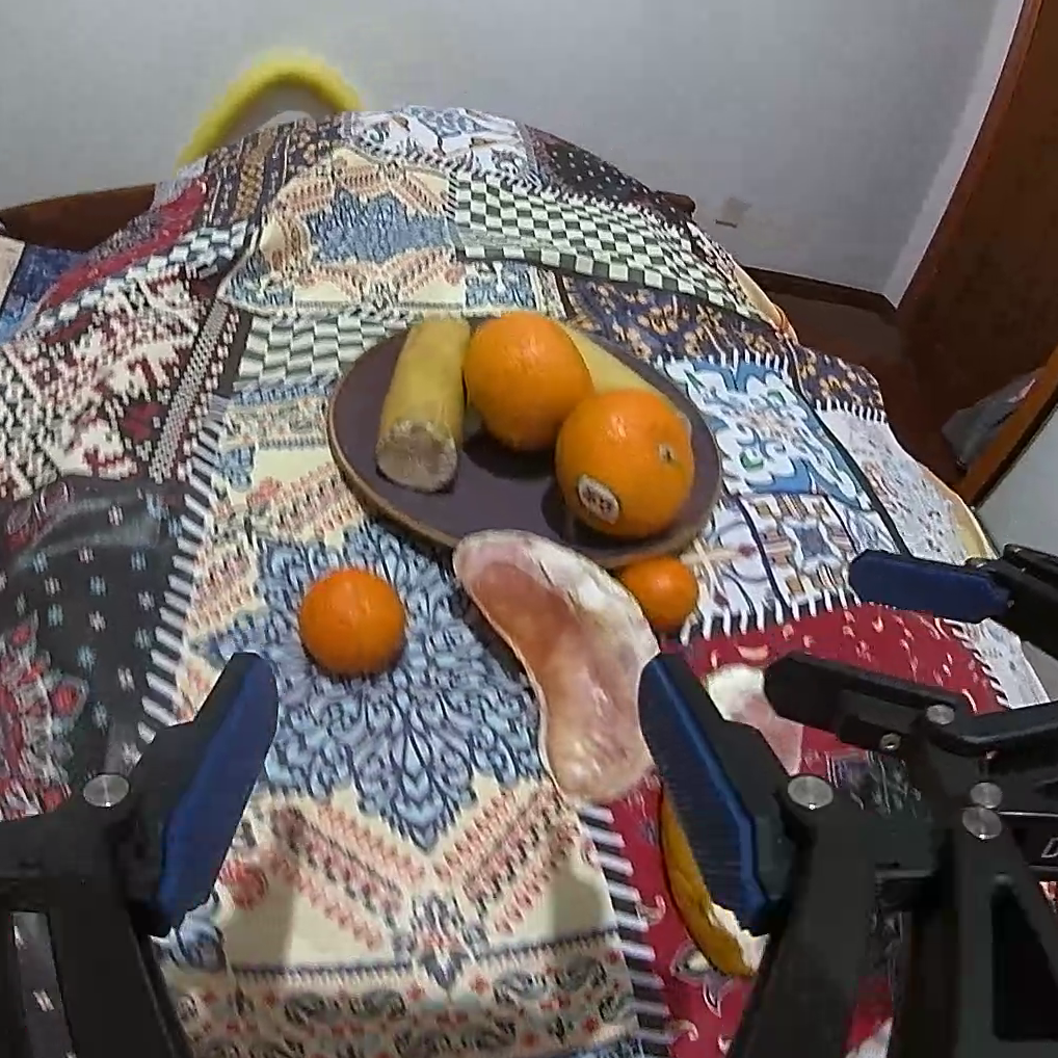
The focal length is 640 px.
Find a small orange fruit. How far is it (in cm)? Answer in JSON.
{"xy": [352, 618], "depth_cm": 20.4}
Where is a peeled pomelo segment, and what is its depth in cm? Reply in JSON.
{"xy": [577, 633], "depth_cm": 20.7}
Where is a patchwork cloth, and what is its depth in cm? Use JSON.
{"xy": [433, 966], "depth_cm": 14.2}
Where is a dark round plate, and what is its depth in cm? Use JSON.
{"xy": [502, 487], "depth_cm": 29.3}
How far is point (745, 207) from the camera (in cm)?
163.7
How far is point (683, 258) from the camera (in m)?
0.560
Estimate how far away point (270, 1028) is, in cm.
12.1
